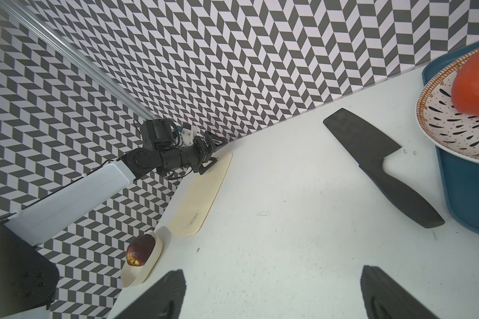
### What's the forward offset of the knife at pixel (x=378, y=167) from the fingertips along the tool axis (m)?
0.188 m

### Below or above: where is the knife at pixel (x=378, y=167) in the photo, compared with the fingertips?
Above

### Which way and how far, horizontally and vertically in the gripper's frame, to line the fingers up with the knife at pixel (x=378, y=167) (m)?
Right by 0.193 m; down by 0.040 m

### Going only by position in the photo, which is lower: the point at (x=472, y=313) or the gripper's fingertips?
The point at (x=472, y=313)

